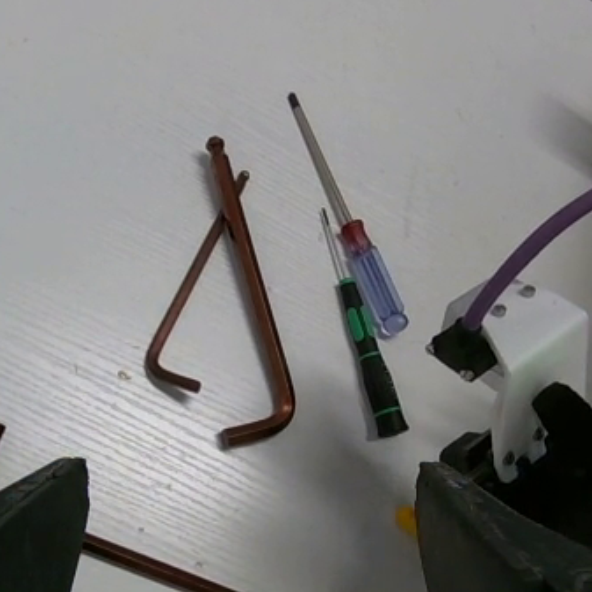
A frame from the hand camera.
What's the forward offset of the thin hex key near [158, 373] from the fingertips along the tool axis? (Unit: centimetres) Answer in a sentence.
The thin hex key near [158, 373] lies ahead of the gripper tips, along the gripper axis, by 15.7 cm.

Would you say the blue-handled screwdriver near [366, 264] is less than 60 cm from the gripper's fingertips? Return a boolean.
true

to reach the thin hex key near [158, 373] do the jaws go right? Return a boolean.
false

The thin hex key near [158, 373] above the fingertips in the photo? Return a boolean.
True.

